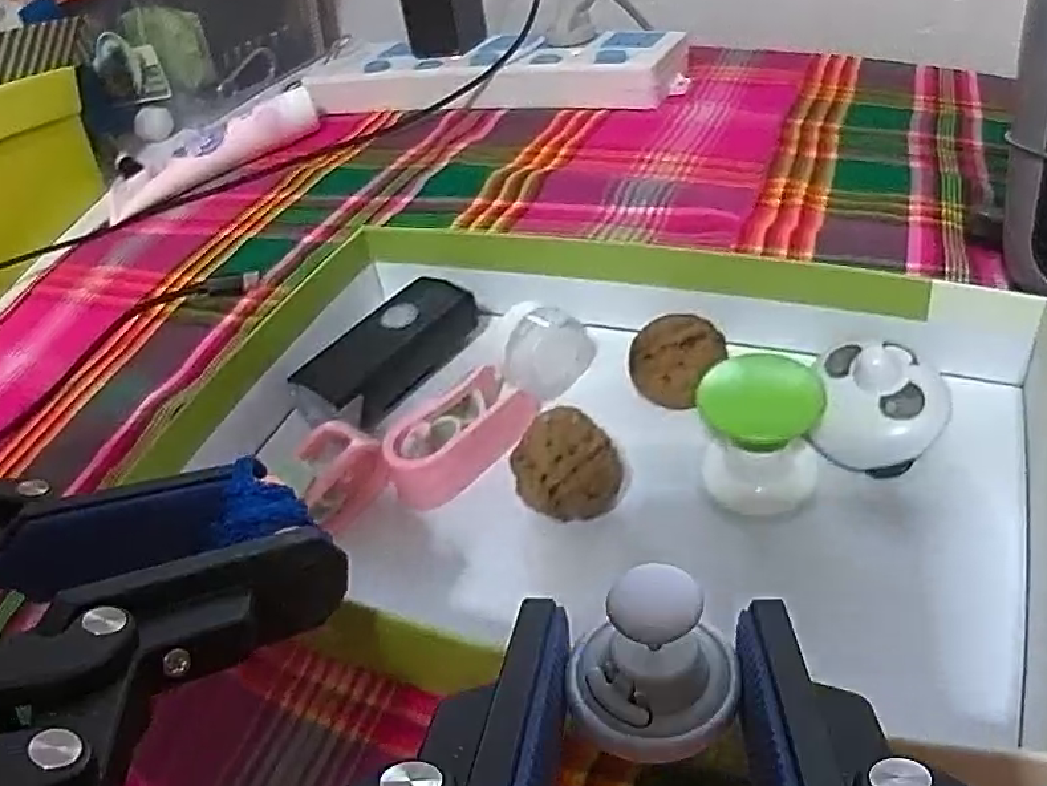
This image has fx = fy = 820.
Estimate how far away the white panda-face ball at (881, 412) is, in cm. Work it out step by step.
True size ~ 3.8 cm
Opposite edges: (873, 476), (890, 343)
Size in pixels = sqrt((890 - 873)**2 + (476 - 343)**2) = 134 px
Distance = focal length * true size / size in pixels = 820 * 3.8 / 134 = 23.3 cm
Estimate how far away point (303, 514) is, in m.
0.14
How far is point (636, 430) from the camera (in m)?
0.24
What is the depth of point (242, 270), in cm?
34.7
